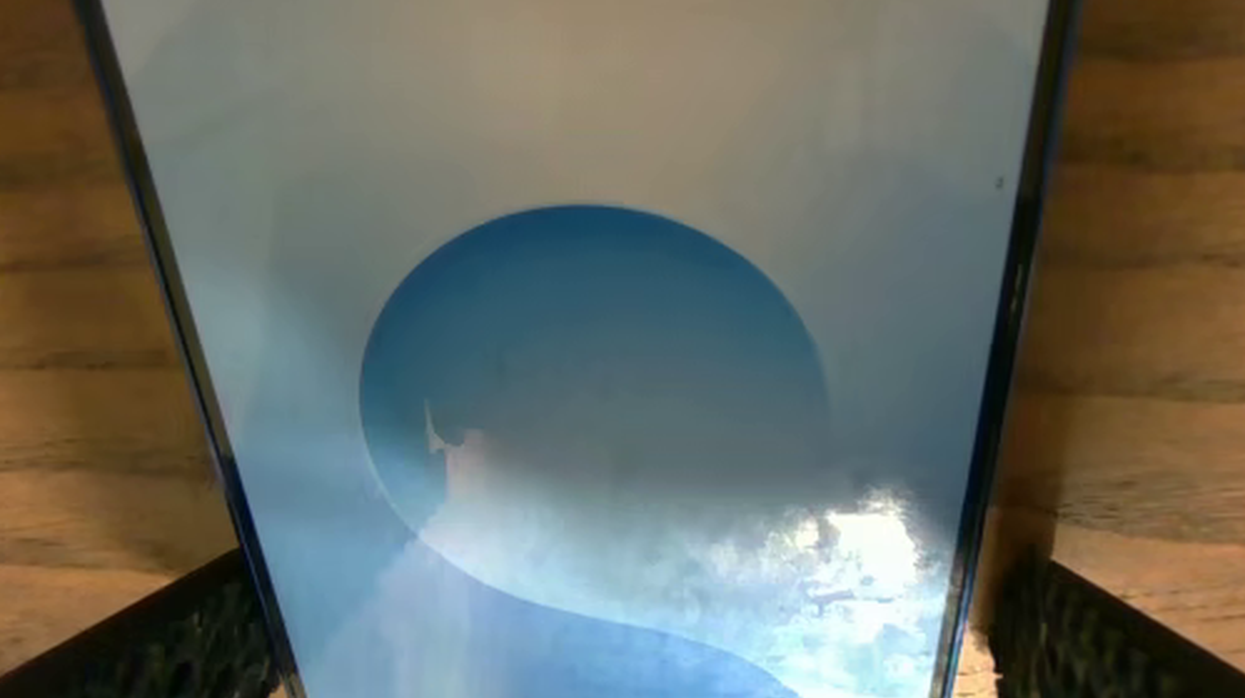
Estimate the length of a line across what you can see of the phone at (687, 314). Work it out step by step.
True span ≈ 7.6 cm
Edges: (173, 314), (1021, 314)
Span in the image = 1021 - 173 = 848 px
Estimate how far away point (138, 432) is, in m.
0.087
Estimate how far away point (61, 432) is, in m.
0.087
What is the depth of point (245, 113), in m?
0.063
